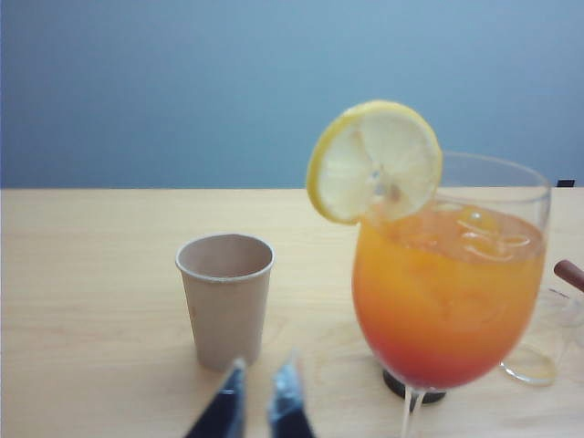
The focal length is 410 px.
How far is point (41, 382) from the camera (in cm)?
31.4
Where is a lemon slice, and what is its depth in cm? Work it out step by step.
Location: (378, 154)
Edge pixels: (309, 161), (441, 161)
Size in pixels = 441 − 309 = 132 px
Physical size ≈ 5.6 cm
Depth = focal length × physical size / size in pixels = 410 × 5.6 / 132 = 17.4 cm
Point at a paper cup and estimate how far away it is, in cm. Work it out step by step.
Location: (225, 268)
Edge pixels: (219, 233), (249, 364)
Size in pixels = √((249 − 219)² + (364 − 233)²) = 134 px
Physical size ≈ 10.9 cm
Depth = focal length × physical size / size in pixels = 410 × 10.9 / 134 = 33.4 cm
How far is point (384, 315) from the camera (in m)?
0.162
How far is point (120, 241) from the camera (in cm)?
53.0
